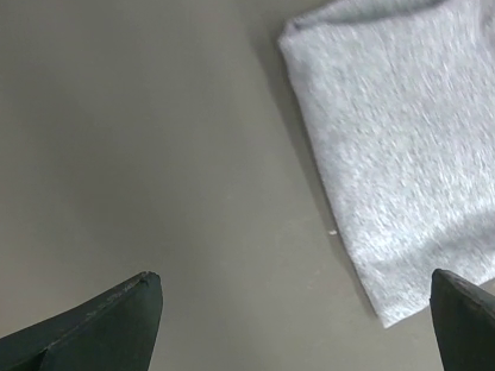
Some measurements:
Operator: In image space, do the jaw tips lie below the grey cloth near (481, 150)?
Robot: Yes.
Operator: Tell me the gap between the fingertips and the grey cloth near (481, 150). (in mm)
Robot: The grey cloth near (481, 150) is 163 mm away.
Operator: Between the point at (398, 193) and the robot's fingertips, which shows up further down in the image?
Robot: In the image, the robot's fingertips appear further down.
